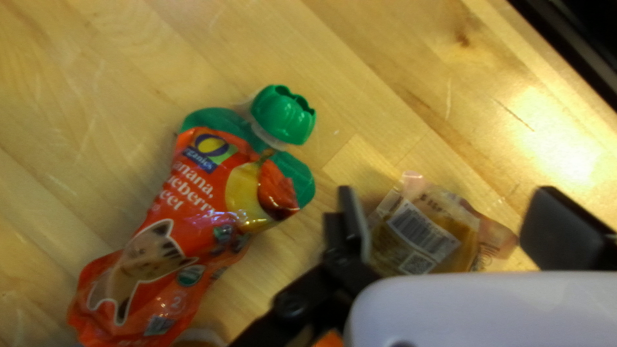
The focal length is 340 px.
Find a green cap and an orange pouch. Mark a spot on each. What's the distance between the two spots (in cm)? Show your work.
Green cap: pixel (283, 115), depth: about 14.9 cm
Orange pouch: pixel (238, 184), depth: about 16.0 cm
Difference across the image: about 3.8 cm
Depth difference = 16.0 - 14.9 = 1.1 cm
Straight-line distance = sqrt(difference across the image^2 + depth difference^2) = sqrt(3.8^2 + 1.1^2) = 4.0 cm
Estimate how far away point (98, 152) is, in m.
0.18
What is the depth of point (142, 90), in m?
0.18
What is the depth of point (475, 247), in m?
0.15
